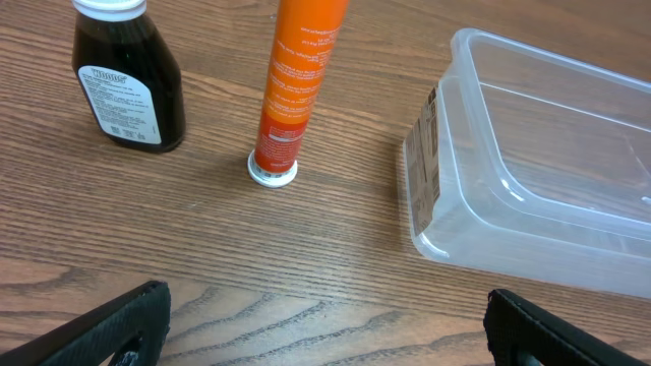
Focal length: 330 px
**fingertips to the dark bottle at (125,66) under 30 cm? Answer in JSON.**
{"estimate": true}

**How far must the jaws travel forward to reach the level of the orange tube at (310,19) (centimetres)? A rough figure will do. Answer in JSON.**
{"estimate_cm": 7}

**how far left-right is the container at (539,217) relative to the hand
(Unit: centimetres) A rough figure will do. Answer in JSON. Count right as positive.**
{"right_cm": 10}

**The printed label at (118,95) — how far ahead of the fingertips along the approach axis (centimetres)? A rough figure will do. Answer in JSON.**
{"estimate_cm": 10}

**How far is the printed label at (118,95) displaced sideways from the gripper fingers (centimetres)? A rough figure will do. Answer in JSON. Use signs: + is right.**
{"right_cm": -11}

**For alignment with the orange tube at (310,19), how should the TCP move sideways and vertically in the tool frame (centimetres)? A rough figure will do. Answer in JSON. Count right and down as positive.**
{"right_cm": -1, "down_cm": -7}

